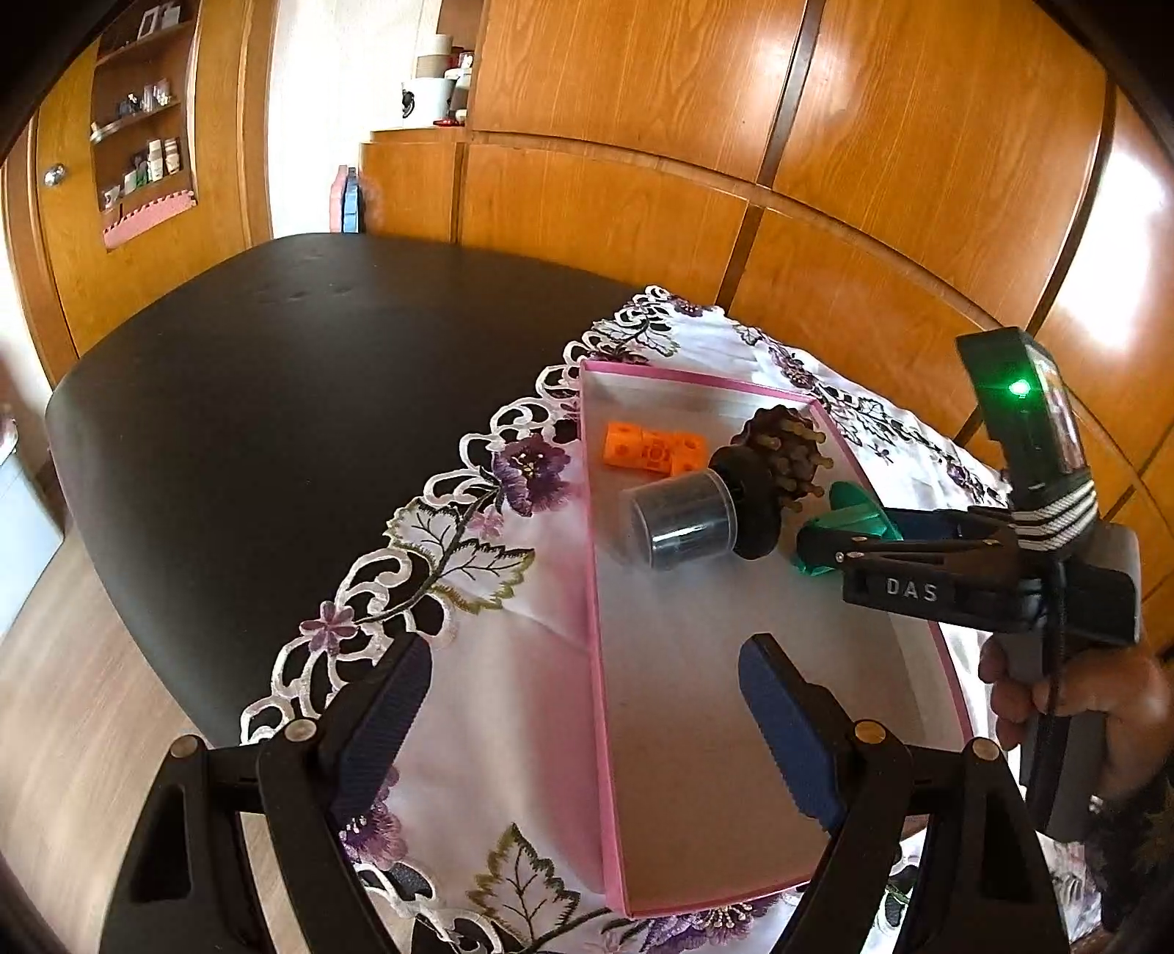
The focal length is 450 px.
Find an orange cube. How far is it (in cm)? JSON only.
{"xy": [625, 439], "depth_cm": 24.7}
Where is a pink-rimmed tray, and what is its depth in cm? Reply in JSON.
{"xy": [703, 823], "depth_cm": 14.1}
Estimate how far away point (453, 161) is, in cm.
45.6
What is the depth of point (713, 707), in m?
0.175
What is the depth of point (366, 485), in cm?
22.9
